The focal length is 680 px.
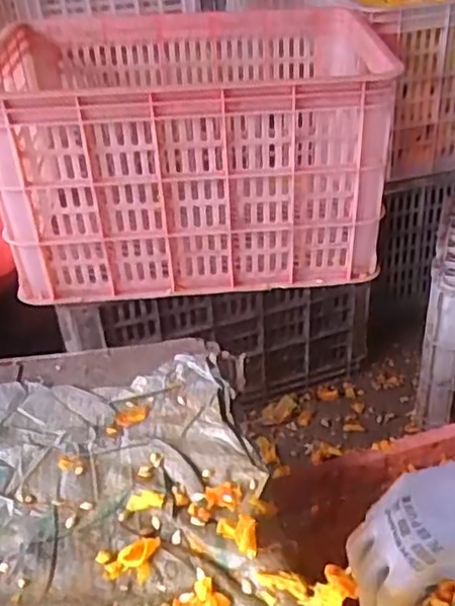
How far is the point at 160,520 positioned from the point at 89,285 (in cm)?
47.6

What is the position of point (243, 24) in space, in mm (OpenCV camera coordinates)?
(26, -448, 1125)

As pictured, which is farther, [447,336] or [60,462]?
[447,336]

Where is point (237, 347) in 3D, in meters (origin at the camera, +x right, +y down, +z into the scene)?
(0.016, 0.073, 1.106)

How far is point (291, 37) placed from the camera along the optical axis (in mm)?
1156

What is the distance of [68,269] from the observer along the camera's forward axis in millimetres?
933

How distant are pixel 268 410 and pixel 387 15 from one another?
681 millimetres

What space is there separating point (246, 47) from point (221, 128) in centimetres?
37.9

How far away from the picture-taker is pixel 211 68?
1146 mm

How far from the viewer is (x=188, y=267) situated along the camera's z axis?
3.083 ft

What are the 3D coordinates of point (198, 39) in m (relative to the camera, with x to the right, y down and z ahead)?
(-0.045, -0.422, 1.123)

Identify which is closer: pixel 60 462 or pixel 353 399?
pixel 60 462

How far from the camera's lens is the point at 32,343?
4.349 ft

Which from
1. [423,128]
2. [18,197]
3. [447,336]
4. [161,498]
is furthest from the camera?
[423,128]

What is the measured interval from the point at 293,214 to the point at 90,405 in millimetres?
380

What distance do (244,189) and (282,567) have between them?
0.517 metres

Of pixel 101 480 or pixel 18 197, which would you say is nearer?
pixel 101 480

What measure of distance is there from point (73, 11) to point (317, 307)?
666 millimetres

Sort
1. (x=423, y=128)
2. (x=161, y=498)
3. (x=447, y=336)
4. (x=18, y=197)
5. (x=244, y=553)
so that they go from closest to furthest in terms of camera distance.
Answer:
1. (x=244, y=553)
2. (x=161, y=498)
3. (x=18, y=197)
4. (x=447, y=336)
5. (x=423, y=128)

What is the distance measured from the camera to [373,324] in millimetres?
1280

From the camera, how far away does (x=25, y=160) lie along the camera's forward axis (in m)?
0.847

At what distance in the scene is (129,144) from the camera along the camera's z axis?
2.745ft

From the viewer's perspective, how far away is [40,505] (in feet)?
1.854
